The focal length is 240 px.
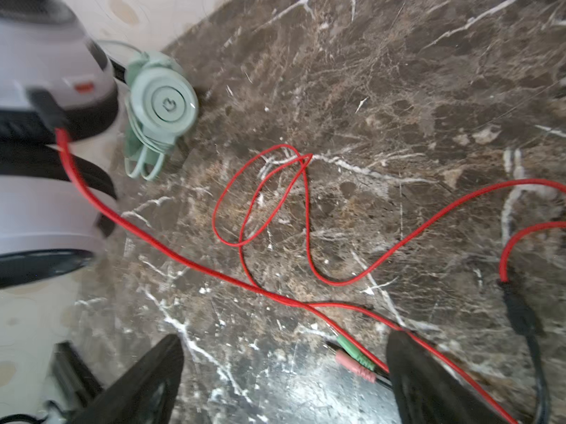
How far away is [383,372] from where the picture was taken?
0.187 meters

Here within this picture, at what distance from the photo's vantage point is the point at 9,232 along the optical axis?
111 millimetres

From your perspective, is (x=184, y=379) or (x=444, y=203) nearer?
(x=444, y=203)

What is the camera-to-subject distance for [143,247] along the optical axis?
0.458 meters

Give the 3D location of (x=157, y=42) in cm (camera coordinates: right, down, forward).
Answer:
(-31.3, -39.5, 59.0)

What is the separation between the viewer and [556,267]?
0.144 metres

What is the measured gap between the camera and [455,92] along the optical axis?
0.194m

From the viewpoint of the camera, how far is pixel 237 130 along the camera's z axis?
35.6 cm

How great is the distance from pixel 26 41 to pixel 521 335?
30.3cm

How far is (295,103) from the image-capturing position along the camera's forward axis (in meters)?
0.297

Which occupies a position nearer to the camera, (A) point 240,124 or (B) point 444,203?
(B) point 444,203

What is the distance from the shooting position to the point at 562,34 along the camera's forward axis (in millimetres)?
161

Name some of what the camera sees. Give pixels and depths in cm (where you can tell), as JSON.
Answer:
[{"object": "pink plug", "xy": [352, 364], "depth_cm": 19.7}, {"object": "thin red cable", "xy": [337, 282]}]

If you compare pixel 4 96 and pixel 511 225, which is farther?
pixel 511 225

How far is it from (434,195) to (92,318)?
687 mm

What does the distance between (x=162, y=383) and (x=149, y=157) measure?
42.1 cm

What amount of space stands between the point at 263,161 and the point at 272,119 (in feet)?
0.180

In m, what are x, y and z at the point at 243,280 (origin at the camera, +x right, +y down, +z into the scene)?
(-0.049, 0.079, 0.293)
